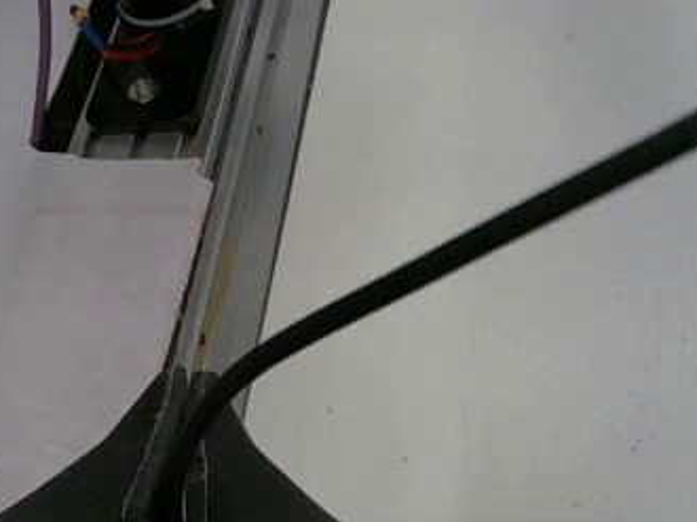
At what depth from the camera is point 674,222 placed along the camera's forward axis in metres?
0.385

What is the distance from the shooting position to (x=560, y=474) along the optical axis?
32.6cm

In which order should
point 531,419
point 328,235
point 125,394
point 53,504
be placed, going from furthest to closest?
point 328,235, point 125,394, point 531,419, point 53,504

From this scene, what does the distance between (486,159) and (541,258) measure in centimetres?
6.4

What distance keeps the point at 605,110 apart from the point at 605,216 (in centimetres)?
6.5

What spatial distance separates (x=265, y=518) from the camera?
0.268 feet

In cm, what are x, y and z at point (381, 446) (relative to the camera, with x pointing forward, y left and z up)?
(34.1, -1.3, -7.6)

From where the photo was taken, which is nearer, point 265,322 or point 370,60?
point 265,322

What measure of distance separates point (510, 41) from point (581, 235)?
13.3 centimetres

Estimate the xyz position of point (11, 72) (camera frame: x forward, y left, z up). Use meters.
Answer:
(0.520, 0.219, 0.124)

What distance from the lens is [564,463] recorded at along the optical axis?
32.9 cm

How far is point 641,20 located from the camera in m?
0.460

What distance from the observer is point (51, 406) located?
37.0 centimetres

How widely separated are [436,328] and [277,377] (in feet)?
0.237

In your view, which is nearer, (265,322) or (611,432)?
(611,432)

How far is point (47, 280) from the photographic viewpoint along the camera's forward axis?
41.5 centimetres

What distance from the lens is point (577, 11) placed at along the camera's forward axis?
1.541 feet
